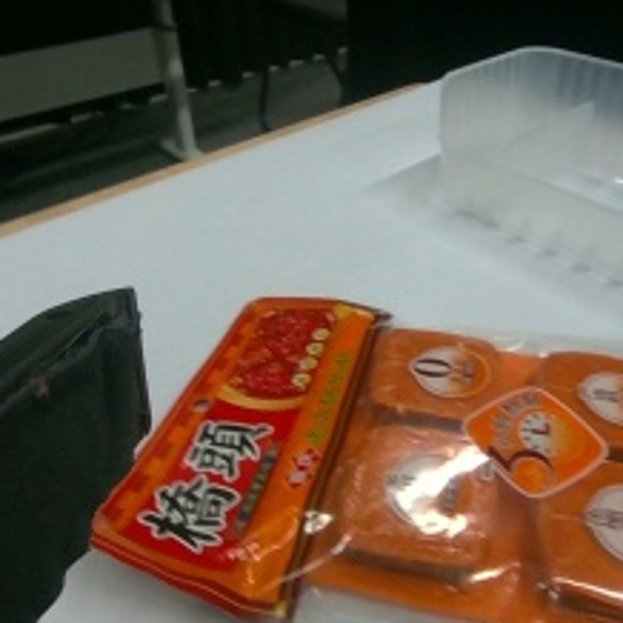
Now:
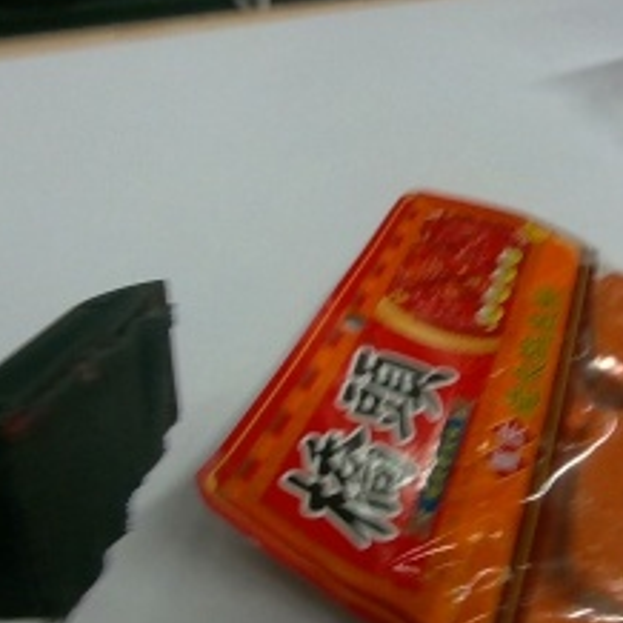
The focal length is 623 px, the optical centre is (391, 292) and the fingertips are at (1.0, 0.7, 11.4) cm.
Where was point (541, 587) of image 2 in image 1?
[316, 548]
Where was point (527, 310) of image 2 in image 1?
[327, 371]
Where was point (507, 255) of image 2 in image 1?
[318, 334]
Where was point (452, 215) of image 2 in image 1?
[281, 313]
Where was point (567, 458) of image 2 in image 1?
[340, 466]
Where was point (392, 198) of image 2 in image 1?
[239, 309]
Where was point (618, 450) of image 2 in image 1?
[377, 452]
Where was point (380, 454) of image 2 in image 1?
[213, 491]
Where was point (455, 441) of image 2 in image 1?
[267, 472]
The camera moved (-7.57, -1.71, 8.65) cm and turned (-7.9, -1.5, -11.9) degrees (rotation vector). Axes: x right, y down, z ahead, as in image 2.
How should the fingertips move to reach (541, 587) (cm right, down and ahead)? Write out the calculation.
Same point in image 1: (316, 548)
Lens distortion: small
With the camera's turn undone = (316, 548) rotated by (7.9, 1.5, 11.9) degrees = (295, 434)
Shift in x = 295 - 541 = -246 px
Pixels from centre = 295 - 391 = -96 px
Depth = (focal length * move right - pixels from centre * move ahead) / shift = (623 * (-7.57) - (-96) * 8.65) / (-246) = (-4716.11 - (-830.4)) / (-246) = -3885.71 / (-246) = 15.8 cm
Right of the camera = (x - centre x) * depth / focal length = (541 - 391) * 15.8 / 623 = 3.8 cm
Down from the camera = (y - centre y) * depth / focal length = (587 - 292) * 15.8 / 623 = 7.5 cm
From the fingertips = (right, down, depth) - fingertips = (3.8, 7.5, 15.8) - (1.0, 0.7, 11.4) = (2.8, 6.8, 4.4) cm
Between the fingers? no
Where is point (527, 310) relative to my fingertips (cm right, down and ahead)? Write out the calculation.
Same point in image 1: (327, 371)
Lens distortion: small
With the camera's turn undone = (327, 371) rotated by (7.9, 1.5, 11.9) degrees = (338, 272)
Shift in x = 338 - 527 = -189 px
Pixels from centre = 338 - 391 = -53 px
Depth = (focal length * move right - pixels from centre * move ahead) / shift = (623 * (-7.57) - (-53) * 8.65) / (-189) = (-4716.11 - (-458.45)) / (-189) = -4257.66 / (-189) = 22.5 cm
Right of the camera = (x - centre x) * depth / focal length = (527 - 391) * 22.5 / 623 = 4.9 cm
Down from the camera = (y - centre y) * depth / focal length = (310 - 292) * 22.5 / 623 = 0.7 cm
From the fingertips = (right, down, depth) - fingertips = (4.9, 0.7, 22.5) - (1.0, 0.7, 11.4) = (3.9, 0.0, 11.1) cm
Between the fingers? no
